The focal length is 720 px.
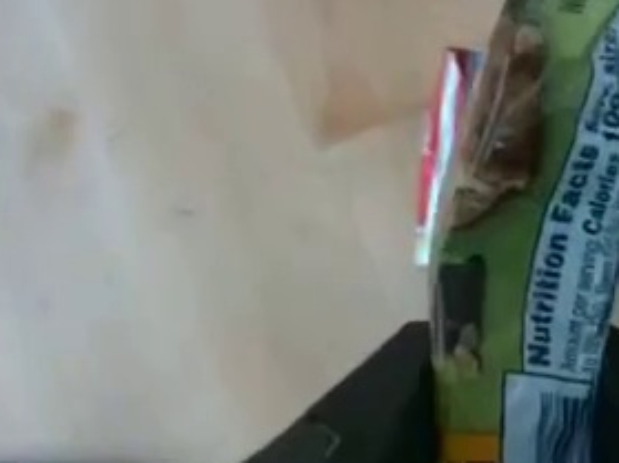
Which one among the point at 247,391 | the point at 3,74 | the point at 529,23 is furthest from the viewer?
the point at 3,74

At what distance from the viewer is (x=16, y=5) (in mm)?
190

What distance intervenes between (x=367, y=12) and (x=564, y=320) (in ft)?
0.350

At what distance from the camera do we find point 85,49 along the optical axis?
0.602 feet

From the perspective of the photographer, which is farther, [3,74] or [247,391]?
[3,74]

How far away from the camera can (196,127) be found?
0.567 ft

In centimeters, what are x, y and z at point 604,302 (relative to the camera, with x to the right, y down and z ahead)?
(3.5, 0.8, 8.0)

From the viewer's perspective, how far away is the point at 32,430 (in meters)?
0.172

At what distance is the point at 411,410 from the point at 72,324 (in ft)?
0.384

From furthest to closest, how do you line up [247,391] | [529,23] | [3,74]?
[3,74] > [247,391] > [529,23]

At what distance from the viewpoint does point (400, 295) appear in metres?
0.155

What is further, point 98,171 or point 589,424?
point 98,171

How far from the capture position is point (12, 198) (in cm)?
18.2

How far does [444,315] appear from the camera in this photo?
0.275 feet

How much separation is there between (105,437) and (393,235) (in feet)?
0.252

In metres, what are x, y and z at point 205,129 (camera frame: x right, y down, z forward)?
(-0.023, -0.023, 0.172)

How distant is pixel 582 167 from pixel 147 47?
0.417ft

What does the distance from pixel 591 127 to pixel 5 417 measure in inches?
5.81

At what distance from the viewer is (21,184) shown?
18.2cm

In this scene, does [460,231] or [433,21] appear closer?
[460,231]

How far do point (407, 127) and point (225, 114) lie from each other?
0.042 m

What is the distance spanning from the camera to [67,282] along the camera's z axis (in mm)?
175

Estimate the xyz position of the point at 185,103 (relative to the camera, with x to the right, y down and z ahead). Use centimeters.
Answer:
(-2.8, -3.0, 17.4)
